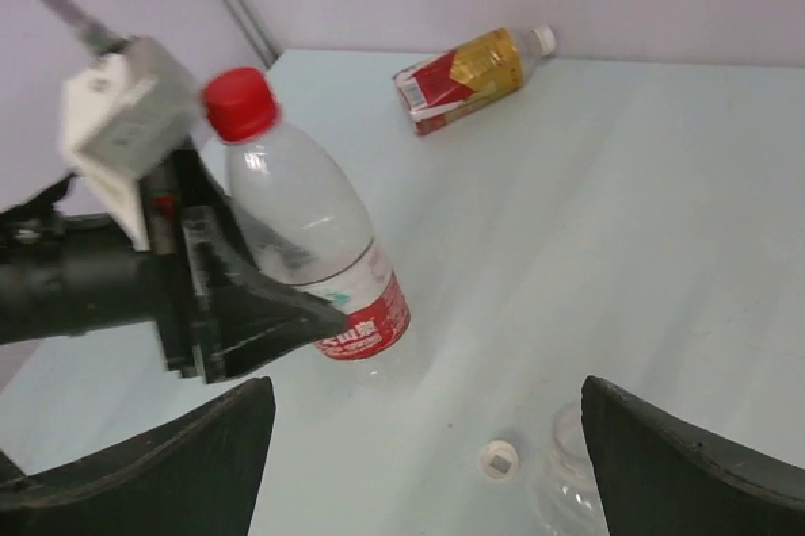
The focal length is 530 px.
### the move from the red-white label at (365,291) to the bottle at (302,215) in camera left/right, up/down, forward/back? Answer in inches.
1.1 left; 1.5 up; 2.1 back

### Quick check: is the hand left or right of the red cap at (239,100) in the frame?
right

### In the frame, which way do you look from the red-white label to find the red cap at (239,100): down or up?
up

